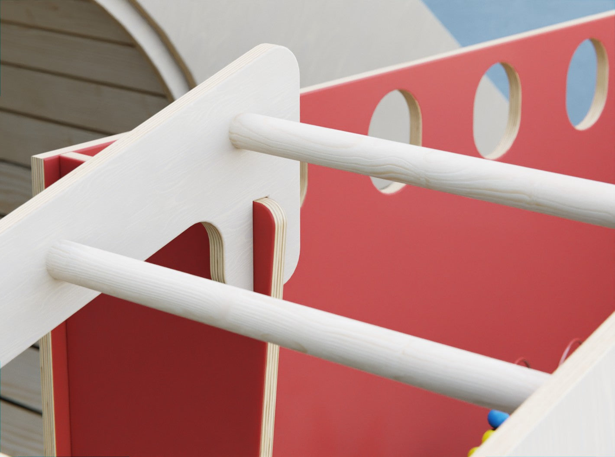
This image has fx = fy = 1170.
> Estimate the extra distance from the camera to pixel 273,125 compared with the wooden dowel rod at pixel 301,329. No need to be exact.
0.2 m.
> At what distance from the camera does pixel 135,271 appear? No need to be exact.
1.1 m.
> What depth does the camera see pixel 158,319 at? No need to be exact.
1.4 m.
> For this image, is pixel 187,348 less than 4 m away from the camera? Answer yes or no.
Yes.
